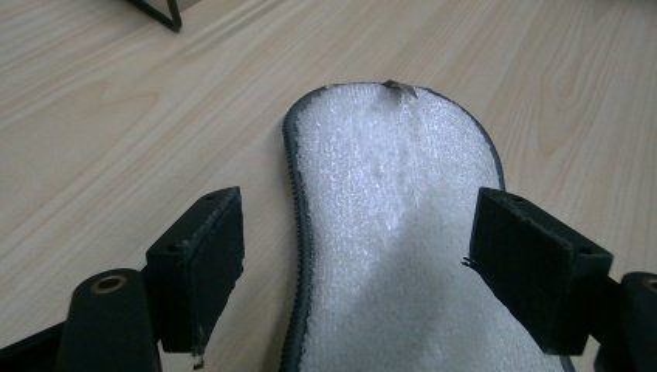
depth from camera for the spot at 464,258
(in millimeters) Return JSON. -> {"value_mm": 117}
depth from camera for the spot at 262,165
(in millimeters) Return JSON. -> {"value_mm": 144}
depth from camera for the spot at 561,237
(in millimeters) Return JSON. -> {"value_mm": 68}
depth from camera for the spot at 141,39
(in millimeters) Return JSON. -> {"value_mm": 165}
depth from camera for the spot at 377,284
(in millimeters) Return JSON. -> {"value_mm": 119}
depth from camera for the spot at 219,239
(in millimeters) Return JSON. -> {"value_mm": 78}
